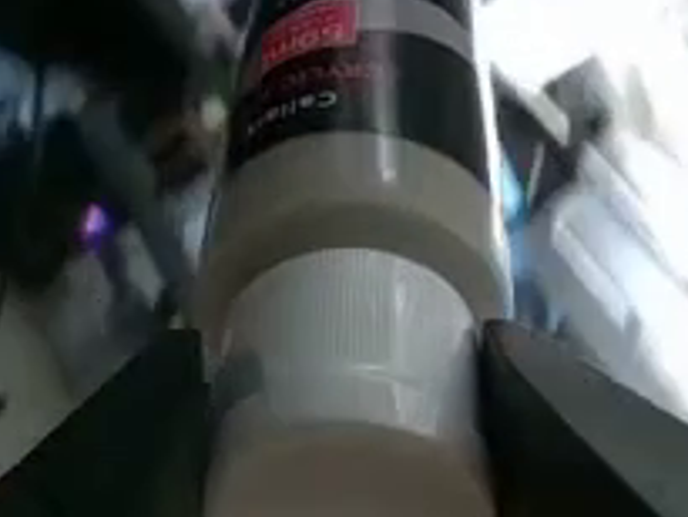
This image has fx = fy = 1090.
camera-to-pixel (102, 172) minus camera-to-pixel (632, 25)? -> -85 centimeters
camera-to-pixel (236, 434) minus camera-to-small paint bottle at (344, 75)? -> -3 centimeters
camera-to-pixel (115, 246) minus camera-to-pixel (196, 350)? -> 371 centimeters
